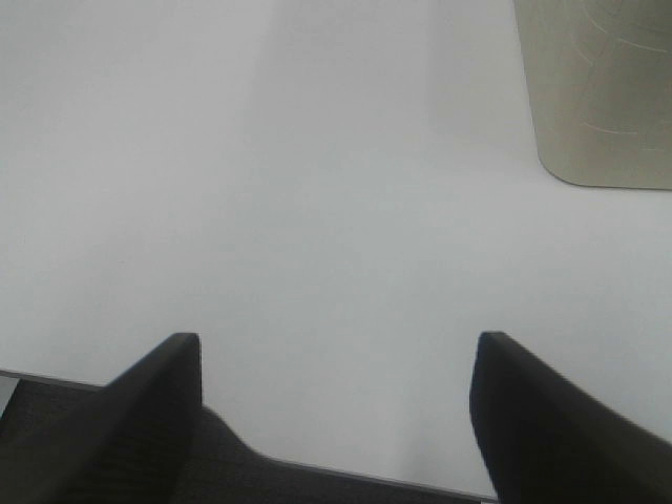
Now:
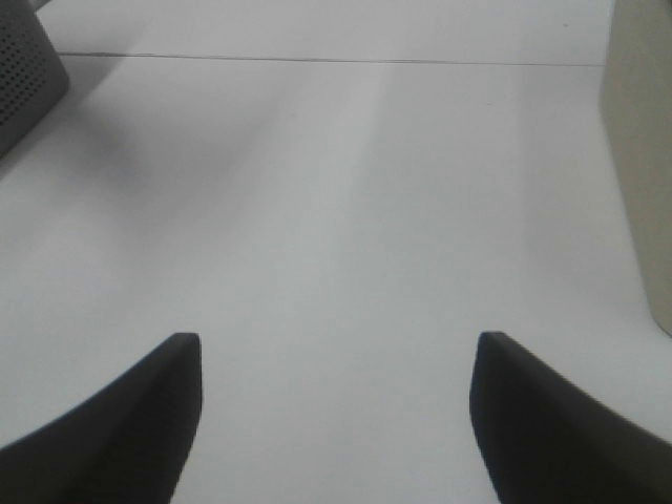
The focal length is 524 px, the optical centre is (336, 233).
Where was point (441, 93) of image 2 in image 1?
out of view
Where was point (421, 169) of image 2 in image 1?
[323, 34]
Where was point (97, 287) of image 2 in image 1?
out of view
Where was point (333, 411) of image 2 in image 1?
[238, 264]
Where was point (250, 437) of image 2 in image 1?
[153, 295]
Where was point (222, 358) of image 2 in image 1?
[117, 225]
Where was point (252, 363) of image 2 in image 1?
[151, 228]
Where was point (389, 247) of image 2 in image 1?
[291, 111]
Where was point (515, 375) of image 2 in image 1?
on the gripper
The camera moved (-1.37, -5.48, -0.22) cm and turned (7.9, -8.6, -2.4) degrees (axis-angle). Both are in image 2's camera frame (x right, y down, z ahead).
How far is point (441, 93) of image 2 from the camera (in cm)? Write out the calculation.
In image 1: out of view, so can't triangulate
Depth: about 60.2 cm
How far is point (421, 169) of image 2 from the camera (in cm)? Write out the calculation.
In image 1: (323, 34)
Lens distortion: small
Corrected for the turn = (323, 34) rotated by (-7.9, 8.6, 2.4) degrees = (408, 113)
Shift in y = 113 - 169 = -56 px
Pixels from centre = 113 - 233 = -120 px
Depth = (focal length * move down - pixels from centre * move ahead) / shift = (524 * (-5.48) - (-120) * (-0.22)) / (-56) = (-2871.52 - 26.4) / (-56) = -2897.92 / (-56) = 51.7 cm
